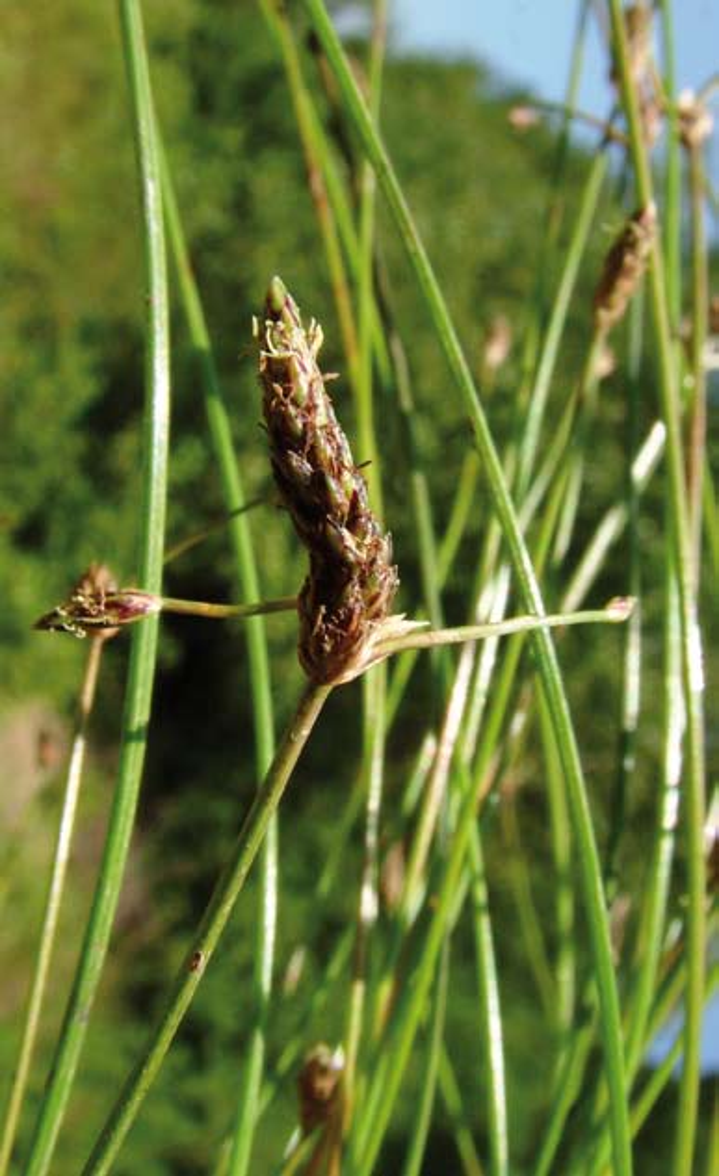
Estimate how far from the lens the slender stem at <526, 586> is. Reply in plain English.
It's 7.2 centimeters away.
